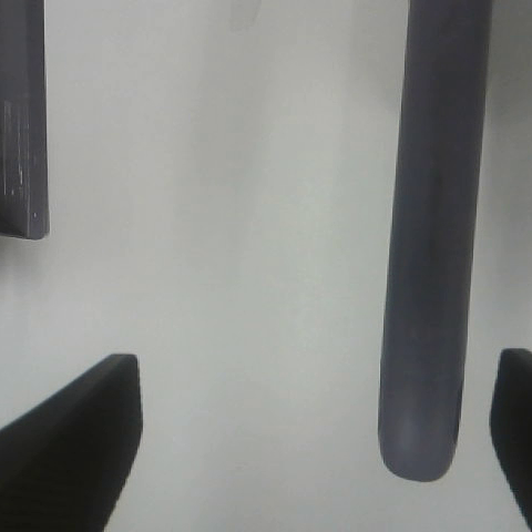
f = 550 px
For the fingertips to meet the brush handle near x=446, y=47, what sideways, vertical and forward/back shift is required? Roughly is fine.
2 in to the right, 3 in up and 3 in forward

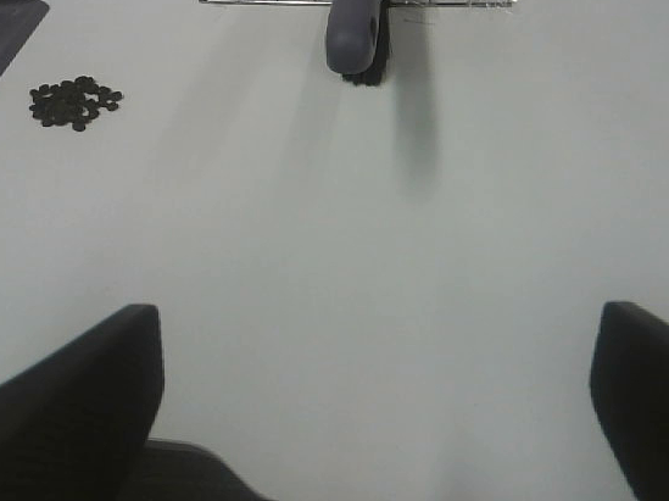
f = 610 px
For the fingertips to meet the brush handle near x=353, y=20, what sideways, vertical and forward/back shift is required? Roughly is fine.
0 in to the left, 2 in up and 10 in forward

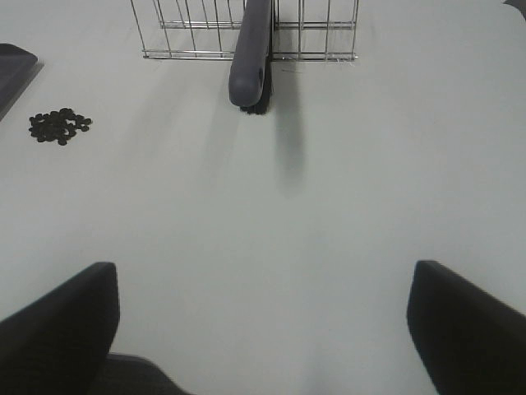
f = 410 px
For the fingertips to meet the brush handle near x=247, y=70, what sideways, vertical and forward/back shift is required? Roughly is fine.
0 in to the left, 2 in up and 10 in forward

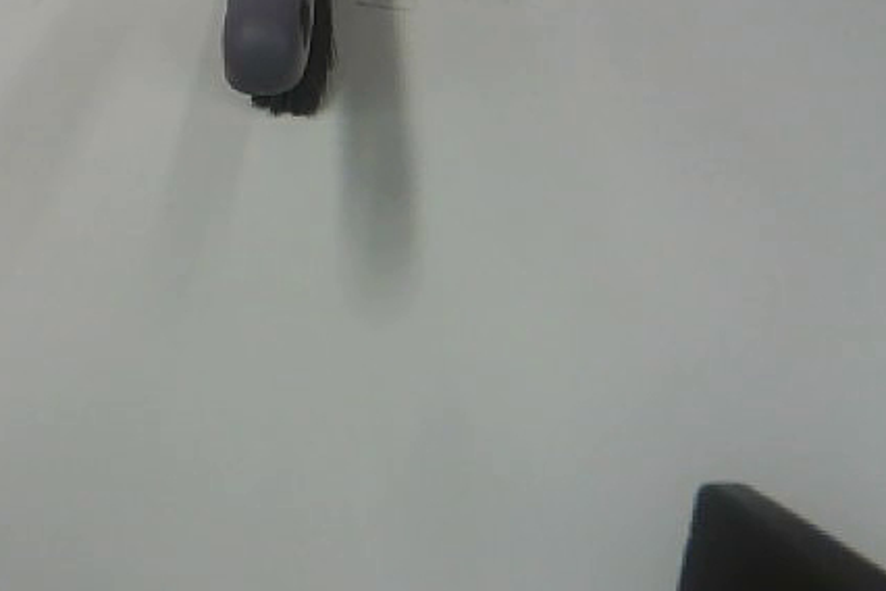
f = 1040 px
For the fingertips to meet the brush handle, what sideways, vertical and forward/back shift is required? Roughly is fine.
0 in to the left, 2 in up and 10 in forward

